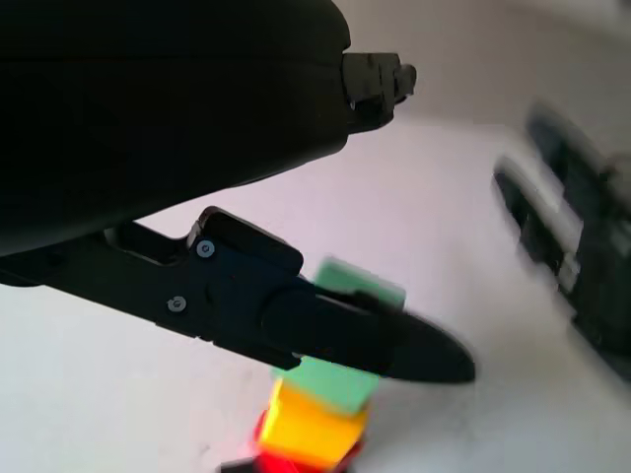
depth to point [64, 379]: 25.5 centimetres.
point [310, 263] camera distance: 37.1 centimetres.
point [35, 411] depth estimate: 23.9 centimetres.
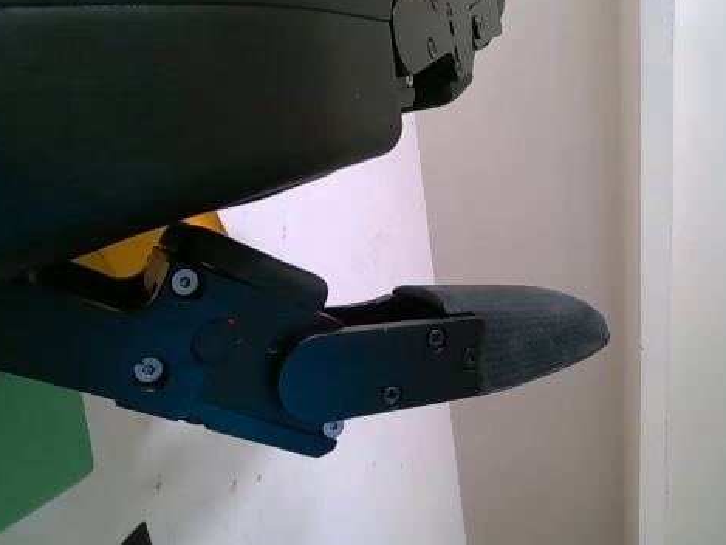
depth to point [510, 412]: 64.3 centimetres.
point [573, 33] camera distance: 54.5 centimetres.
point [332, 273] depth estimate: 39.0 centimetres.
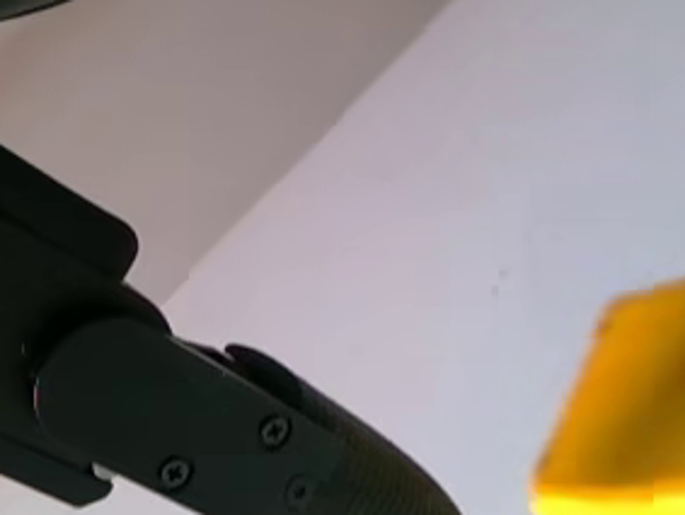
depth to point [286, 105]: 56.6 centimetres.
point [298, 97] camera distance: 56.5 centimetres.
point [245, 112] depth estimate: 56.5 centimetres.
